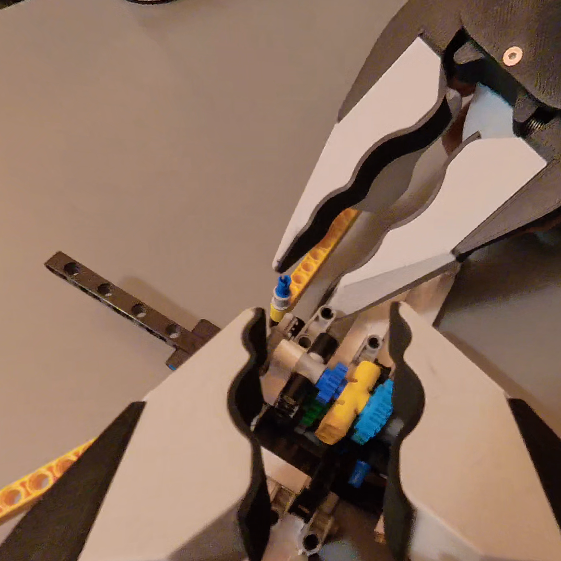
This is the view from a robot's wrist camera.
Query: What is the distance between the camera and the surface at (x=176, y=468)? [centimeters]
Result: It's 8 centimeters away.
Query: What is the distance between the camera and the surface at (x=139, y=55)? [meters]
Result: It's roughly 0.32 meters from the lens.
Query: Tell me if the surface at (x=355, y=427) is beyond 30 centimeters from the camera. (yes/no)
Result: No
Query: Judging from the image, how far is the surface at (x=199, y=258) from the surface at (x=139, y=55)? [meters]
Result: They're about 0.17 meters apart.
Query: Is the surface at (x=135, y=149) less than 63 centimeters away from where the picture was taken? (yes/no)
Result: Yes
